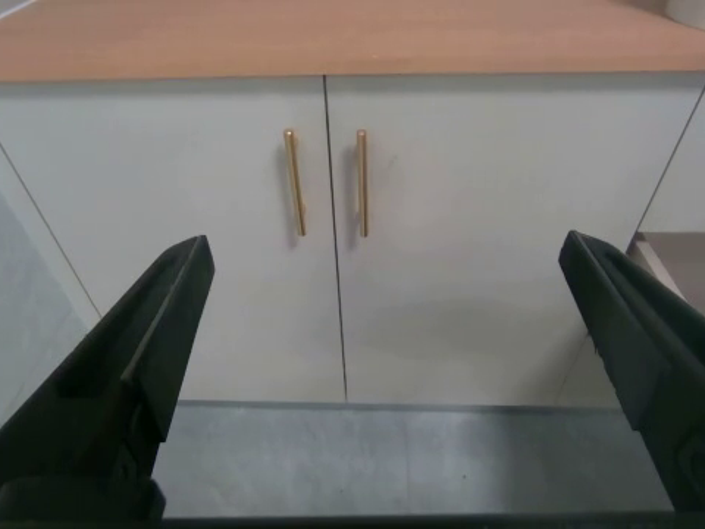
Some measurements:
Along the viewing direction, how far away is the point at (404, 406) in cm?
106.6 cm

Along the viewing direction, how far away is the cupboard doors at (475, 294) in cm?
74.0 cm

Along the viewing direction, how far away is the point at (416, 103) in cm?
52.7 cm

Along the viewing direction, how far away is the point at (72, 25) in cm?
61.5 cm

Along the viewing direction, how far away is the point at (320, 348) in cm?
84.9 cm

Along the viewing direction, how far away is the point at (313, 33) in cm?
55.8 cm

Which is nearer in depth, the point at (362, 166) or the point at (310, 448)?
the point at (362, 166)

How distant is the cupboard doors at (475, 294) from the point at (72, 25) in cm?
66.6 cm

